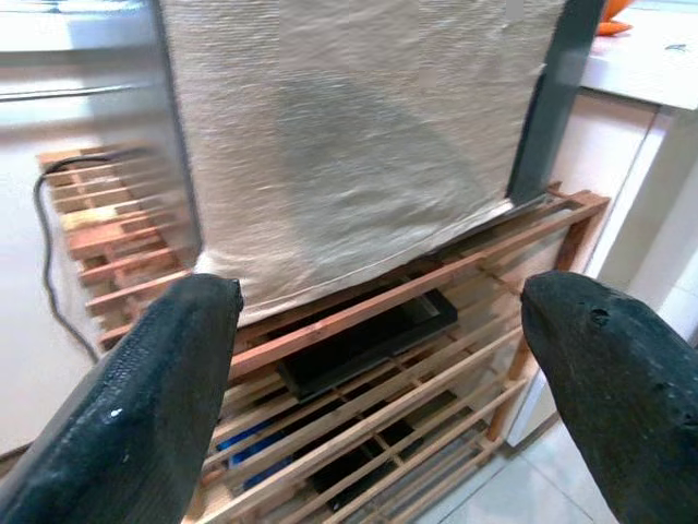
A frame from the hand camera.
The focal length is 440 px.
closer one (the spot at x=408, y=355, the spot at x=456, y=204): the spot at x=456, y=204
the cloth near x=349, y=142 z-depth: 30.5cm
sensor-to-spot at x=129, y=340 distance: 6.8cm
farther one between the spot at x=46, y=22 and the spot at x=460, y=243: the spot at x=46, y=22
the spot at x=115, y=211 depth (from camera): 49.4cm
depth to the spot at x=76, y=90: 60.0cm
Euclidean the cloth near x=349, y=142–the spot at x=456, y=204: 15.2cm
